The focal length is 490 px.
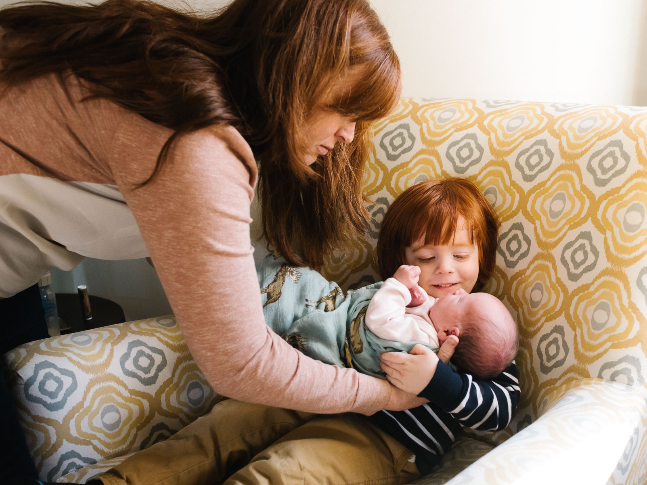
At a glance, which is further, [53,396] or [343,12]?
[53,396]

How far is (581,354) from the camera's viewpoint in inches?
31.4

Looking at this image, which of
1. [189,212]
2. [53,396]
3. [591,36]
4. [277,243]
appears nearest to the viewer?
[189,212]

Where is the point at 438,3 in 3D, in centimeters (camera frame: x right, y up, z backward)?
(28, 59, -123)

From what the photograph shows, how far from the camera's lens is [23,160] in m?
0.61

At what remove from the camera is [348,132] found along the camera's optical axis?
2.45 feet

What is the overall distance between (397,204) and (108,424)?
68 cm

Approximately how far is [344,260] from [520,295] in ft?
1.27

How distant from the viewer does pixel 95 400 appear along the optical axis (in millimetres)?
856

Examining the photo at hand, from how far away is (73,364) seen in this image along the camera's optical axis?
85cm

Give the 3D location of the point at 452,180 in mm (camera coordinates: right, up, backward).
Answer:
(256, 124, -982)

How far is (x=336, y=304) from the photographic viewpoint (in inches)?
38.6

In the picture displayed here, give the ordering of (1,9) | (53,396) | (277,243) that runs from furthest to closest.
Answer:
(277,243) → (53,396) → (1,9)

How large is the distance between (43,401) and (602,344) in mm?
906

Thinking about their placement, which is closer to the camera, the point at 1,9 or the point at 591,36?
the point at 1,9

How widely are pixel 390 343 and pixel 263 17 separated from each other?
0.55 meters

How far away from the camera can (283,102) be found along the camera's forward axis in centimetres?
61

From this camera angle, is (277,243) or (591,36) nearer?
(277,243)

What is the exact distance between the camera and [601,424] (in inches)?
25.8

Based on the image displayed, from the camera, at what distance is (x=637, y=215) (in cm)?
77

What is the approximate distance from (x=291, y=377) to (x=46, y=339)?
0.52 metres

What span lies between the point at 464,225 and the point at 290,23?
0.51 metres

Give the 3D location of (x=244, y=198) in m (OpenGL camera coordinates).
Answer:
(-0.09, 0.05, -0.58)
